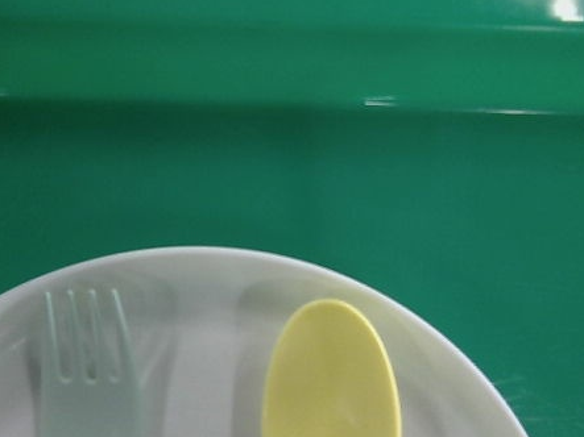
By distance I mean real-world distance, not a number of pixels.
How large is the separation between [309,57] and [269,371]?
79 millimetres

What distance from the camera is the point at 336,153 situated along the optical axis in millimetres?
169

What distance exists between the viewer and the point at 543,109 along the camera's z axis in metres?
0.174

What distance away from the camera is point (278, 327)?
0.158 m

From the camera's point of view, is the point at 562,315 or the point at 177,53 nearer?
the point at 177,53

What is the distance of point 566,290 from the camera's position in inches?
6.75

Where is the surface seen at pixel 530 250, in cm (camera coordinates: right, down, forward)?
(6.7, 0.9, 17.2)

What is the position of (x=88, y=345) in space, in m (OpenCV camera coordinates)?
(-0.051, 0.032, 0.150)

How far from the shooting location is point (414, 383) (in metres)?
0.154

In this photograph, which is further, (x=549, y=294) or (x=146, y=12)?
(x=549, y=294)

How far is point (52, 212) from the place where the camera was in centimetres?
16.2

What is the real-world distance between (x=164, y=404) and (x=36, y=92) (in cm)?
8.7

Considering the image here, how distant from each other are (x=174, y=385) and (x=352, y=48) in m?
0.095

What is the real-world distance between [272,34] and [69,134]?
61mm

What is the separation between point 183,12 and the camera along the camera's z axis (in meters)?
0.139

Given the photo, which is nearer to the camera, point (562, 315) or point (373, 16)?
point (373, 16)

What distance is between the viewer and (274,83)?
0.526 feet

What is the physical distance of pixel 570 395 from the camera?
16.8 centimetres

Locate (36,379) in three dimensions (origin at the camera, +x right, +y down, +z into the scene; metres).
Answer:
(-0.064, 0.041, 0.151)

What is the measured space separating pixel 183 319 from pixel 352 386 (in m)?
0.046

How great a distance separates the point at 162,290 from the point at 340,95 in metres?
0.070
